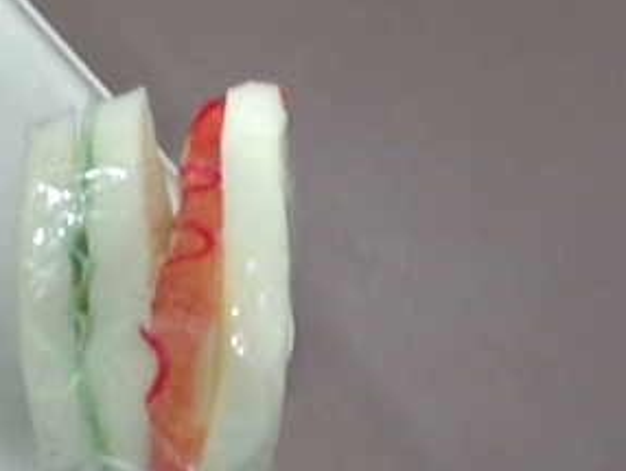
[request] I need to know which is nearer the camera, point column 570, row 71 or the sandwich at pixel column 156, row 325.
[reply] The sandwich at pixel column 156, row 325.
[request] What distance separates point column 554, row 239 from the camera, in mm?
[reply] 400 millimeters.
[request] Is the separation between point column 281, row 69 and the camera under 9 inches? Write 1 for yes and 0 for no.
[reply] 0
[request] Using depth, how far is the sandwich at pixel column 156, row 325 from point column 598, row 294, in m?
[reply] 0.31 meters.
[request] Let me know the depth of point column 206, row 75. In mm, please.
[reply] 372 millimeters.
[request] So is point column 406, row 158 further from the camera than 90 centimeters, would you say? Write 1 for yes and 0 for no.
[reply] 0
